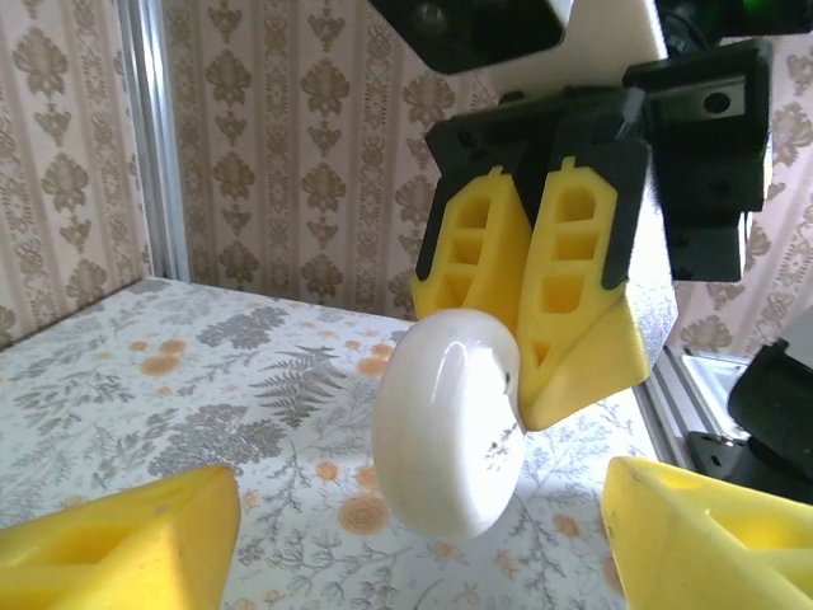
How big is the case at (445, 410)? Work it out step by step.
Real span ~ 4.6 cm
Opposite edges: (440, 310), (453, 539)
Span in pixels = sqrt((453 - 440)**2 + (539 - 310)**2) = 229 px
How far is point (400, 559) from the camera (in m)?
0.35
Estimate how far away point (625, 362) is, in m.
0.12
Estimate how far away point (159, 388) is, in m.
0.51
